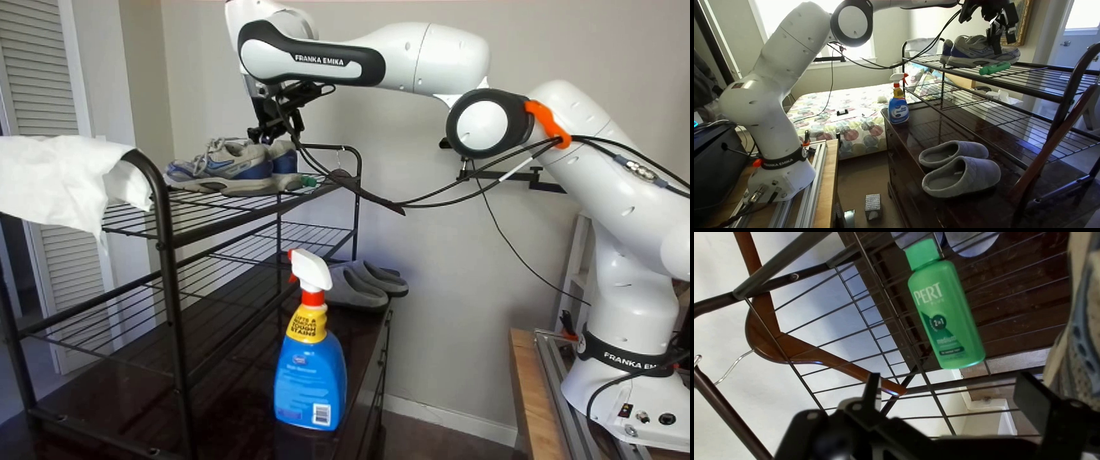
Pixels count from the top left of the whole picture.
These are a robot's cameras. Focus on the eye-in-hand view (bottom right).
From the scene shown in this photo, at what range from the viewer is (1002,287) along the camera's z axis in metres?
0.482

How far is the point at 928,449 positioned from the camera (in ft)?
0.262

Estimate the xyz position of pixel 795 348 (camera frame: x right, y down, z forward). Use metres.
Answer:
(-0.141, 0.004, 0.352)

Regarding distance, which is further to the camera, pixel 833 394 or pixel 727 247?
pixel 833 394

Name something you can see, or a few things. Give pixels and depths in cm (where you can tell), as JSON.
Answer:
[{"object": "wooden hanger", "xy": [760, 340]}, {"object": "green bottle", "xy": [947, 315]}, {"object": "end rail", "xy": [729, 417], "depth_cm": 28.1}]

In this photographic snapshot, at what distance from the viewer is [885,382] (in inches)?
17.52

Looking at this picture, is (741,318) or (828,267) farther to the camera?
(741,318)

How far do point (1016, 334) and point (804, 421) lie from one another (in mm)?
507

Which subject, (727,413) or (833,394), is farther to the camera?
(833,394)

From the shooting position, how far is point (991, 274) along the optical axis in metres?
0.477

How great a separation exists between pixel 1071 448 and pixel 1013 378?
347 millimetres

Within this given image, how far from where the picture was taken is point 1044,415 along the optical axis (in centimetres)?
12.5

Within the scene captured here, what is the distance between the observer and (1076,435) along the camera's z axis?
8.5 cm

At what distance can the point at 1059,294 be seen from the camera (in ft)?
1.464

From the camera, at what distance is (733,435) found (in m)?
0.550

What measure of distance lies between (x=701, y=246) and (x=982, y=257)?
0.600m

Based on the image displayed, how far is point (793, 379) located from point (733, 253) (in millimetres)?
338

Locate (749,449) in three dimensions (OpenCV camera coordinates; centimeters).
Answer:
(-17.1, 12.1, 29.3)
